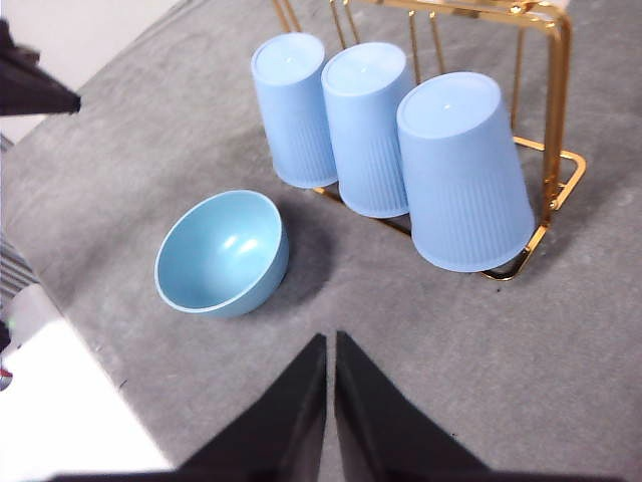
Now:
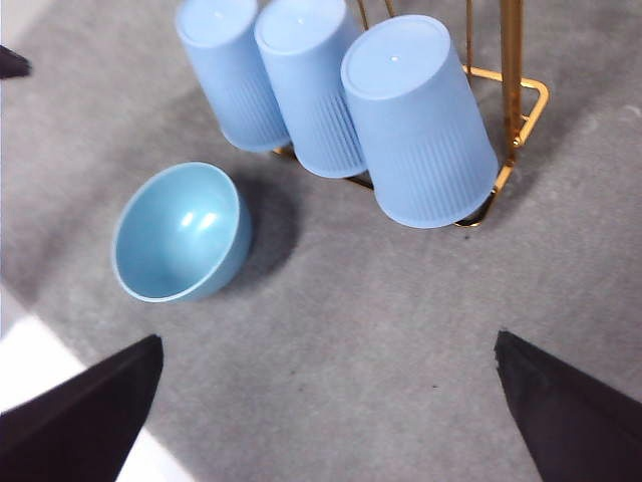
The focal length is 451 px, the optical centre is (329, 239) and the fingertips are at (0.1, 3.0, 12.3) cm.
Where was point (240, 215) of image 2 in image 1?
[281, 241]
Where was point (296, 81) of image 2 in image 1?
[353, 122]
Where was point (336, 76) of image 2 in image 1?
[390, 121]
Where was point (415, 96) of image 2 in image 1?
[463, 139]
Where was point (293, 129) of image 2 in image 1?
[342, 167]
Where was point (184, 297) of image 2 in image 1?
[215, 311]
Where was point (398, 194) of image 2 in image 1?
[436, 232]
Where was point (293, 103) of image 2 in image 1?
[346, 142]
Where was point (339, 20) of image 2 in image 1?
[399, 72]
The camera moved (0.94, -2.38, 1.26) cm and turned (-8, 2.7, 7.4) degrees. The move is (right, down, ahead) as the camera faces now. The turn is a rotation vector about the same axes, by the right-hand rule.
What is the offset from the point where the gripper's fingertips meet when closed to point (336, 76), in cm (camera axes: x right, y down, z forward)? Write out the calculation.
Same point in image 1: (390, 121)
Lens distortion: small
With the camera's turn undone = (390, 121) rotated by (8, -2.7, -7.4) degrees = (350, 46)
Disparity in y = 46 − 76 = -30 px
Pixels from centre = 46 − 239 = -193 px
Depth = (focal length × move down − pixels from centre × move ahead) / disparity = (451 × (-2.38) − (-193) × 1.26) / (-30) = (-1073.38 − (-243.18)) / (-30) = -830.2 / (-30) = 27.7 cm
Right of the camera = (x − centre x) × depth / focal length = (336 − 329) × 27.7 / 451 = 0.4 cm
Down from the camera = (y − centre y) × depth / focal length = (76 − 239) × 27.7 / 451 = -10.0 cm
From the fingertips = (right, down, depth) − fingertips = (0.4, -10.0, 27.7) − (0.1, 3.0, 12.3) = (0.3, -13.0, 15.4) cm
Between the fingers? no
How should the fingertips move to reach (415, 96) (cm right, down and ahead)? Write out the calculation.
Same point in image 1: (463, 139)
Lens distortion: small
With the camera's turn undone = (463, 139) rotated by (8, -2.7, -7.4) degrees = (427, 56)
Disparity in y = 56 − 96 = -40 px
Pixels from centre = 56 − 239 = -183 px
Depth = (focal length × move down − pixels from centre × move ahead) / disparity = (451 × (-2.38) − (-183) × 1.26) / (-40) = (-1073.38 − (-230.58)) / (-40) = -842.8 / (-40) = 21.1 cm
Right of the camera = (x − centre x) × depth / focal length = (415 − 329) × 21.1 / 451 = 4.0 cm
Down from the camera = (y − centre y) × depth / focal length = (96 − 239) × 21.1 / 451 = -6.7 cm
From the fingertips = (right, down, depth) − fingertips = (4.0, -6.7, 21.1) − (0.1, 3.0, 12.3) = (3.9, -9.7, 8.8) cm
Between the fingers? no
